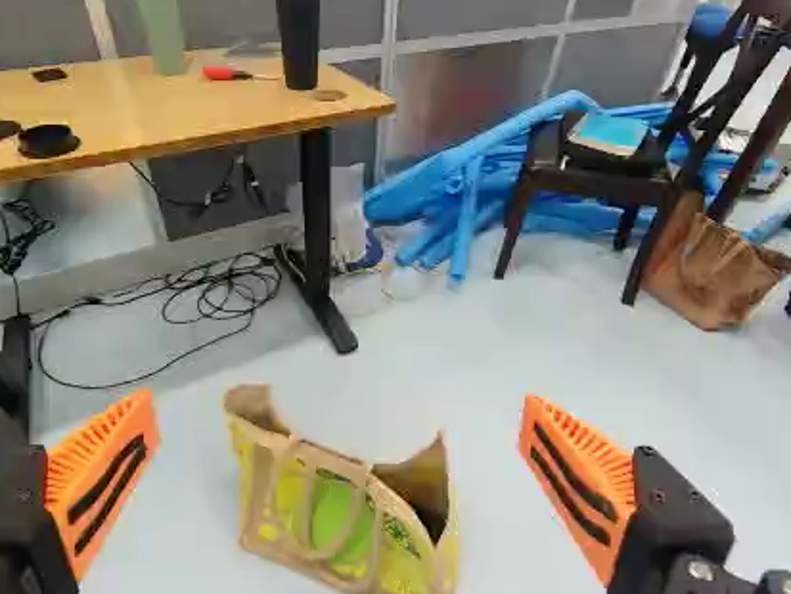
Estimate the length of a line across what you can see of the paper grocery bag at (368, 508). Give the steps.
True span ≈ 41.1 cm
Endpoints: (239, 472), (457, 533)
Span in the image = sqrt((457 - 239)^2 + (533 - 472)^2) = 226 px
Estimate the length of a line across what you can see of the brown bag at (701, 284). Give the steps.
True span ≈ 29.1 cm
Endpoints: (681, 313), (738, 232)
Span in the image = sqrt((738 - 681)^2 + (313 - 232)^2) = 99 px
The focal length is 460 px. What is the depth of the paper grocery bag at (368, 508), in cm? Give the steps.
Depth = focal length * true span / span in the image = 460 * 41.1 / 226 = 83.7 cm
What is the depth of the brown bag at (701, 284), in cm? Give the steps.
Depth = focal length * true span / span in the image = 460 * 29.1 / 99 = 135.2 cm
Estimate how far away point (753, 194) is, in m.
2.044
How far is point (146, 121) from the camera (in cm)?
83.4
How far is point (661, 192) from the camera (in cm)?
129.2
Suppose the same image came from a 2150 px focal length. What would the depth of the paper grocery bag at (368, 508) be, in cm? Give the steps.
Depth = focal length * true span / span in the image = 2150 * 41.1 / 226 = 391.0 cm
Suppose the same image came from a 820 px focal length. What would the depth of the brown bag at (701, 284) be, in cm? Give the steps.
Depth = focal length * true span / span in the image = 820 * 29.1 / 99 = 241.0 cm
